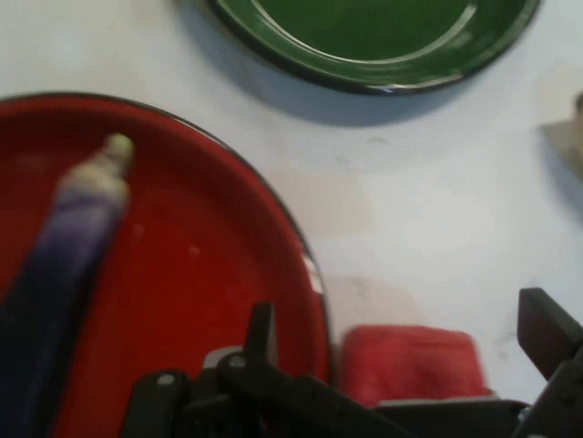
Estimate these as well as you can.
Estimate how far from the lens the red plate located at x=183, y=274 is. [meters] 0.283
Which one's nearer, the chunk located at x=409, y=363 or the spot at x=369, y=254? chunk located at x=409, y=363
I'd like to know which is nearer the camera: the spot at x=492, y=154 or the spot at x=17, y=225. spot at x=17, y=225
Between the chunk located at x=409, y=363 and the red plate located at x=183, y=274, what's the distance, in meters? 0.121
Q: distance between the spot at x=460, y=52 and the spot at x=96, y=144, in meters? 0.212
